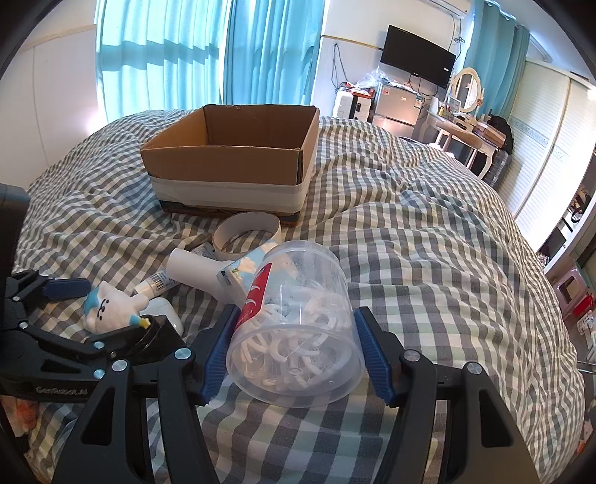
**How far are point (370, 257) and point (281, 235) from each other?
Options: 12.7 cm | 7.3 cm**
12.7 cm

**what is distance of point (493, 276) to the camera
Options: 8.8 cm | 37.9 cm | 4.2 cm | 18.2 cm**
18.2 cm

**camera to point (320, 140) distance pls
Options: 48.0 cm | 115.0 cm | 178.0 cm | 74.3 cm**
48.0 cm

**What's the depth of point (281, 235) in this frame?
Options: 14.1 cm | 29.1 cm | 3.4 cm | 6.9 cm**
29.1 cm

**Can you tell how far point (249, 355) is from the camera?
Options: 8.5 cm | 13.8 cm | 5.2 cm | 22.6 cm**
8.5 cm

